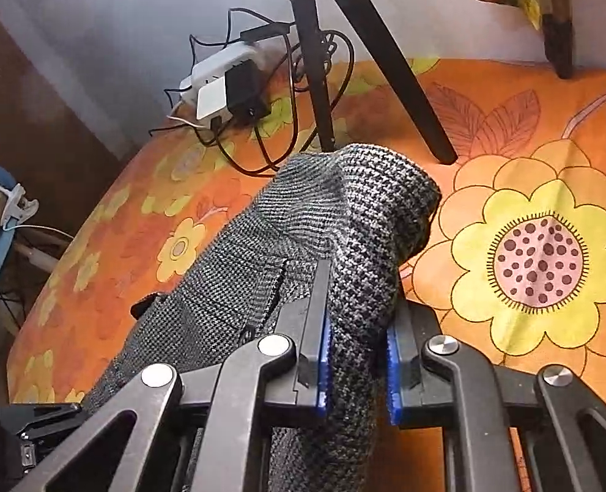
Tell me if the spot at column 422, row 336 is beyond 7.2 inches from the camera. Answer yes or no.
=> no
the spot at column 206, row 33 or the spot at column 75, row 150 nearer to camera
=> spot at column 206, row 33
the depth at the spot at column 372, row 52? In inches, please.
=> 8
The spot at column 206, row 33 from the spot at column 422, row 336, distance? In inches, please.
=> 20
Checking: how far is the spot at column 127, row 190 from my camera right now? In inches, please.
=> 19
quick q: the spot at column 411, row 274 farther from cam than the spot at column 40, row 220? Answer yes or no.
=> no
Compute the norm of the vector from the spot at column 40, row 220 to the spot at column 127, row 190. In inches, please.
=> 48
